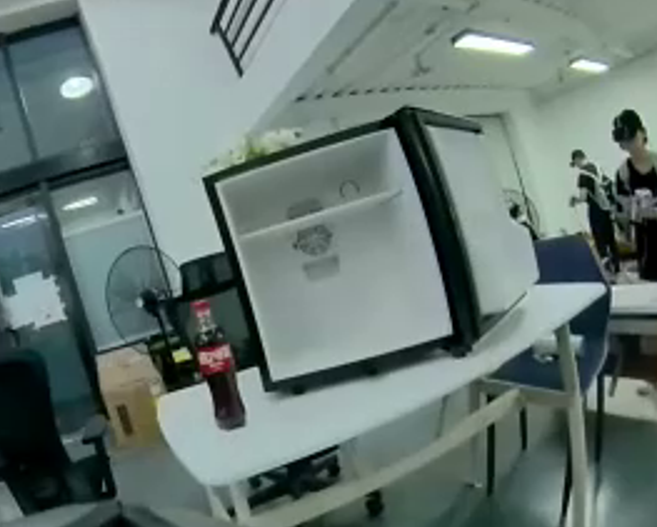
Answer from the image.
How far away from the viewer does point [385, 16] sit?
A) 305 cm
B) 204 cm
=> A
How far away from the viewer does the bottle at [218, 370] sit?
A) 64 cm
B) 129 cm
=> A
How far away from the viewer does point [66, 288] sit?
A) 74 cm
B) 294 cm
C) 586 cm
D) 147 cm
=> B
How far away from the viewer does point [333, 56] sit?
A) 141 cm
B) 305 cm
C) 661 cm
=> B
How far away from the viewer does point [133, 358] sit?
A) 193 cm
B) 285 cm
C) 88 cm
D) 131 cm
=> B
